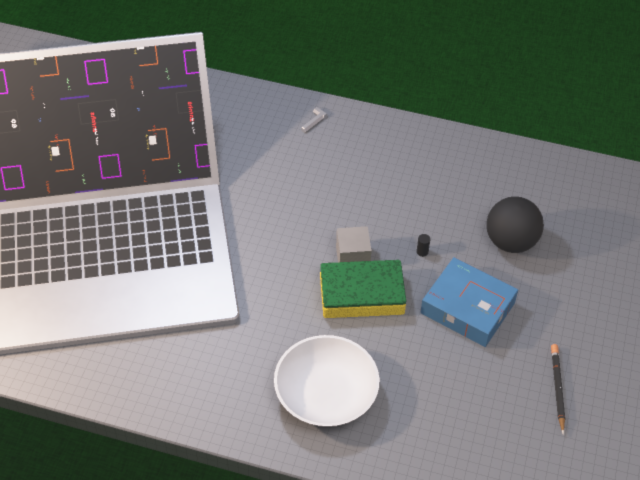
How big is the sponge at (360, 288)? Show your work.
Physical size: about 9.4 cm
Opposite edges: (321, 290), (404, 286)
Apparent size = sqrt((404 - 321)^2 + (290 - 286)^2) = 83 px
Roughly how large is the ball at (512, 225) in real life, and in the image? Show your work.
Physical size: about 6.5 cm
Opposite edges: (486, 225), (543, 225)
Apparent size = 543 - 486 = 57 px
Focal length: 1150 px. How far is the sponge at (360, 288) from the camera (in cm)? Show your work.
Depth = focal length * physical size / apparent size = 1150 * 9.4 / 83 = 130.2 cm
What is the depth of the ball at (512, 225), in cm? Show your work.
Depth = focal length * physical size / apparent size = 1150 * 6.5 / 57 = 131.1 cm
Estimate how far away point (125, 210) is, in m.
1.389
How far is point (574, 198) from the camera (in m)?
1.426
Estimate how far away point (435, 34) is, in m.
2.605
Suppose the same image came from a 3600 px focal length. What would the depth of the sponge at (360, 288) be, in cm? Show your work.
Depth = focal length * physical size / apparent size = 3600 * 9.4 / 83 = 407.7 cm
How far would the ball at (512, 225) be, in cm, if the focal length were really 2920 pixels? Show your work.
Depth = focal length * physical size / apparent size = 2920 * 6.5 / 57 = 333.0 cm
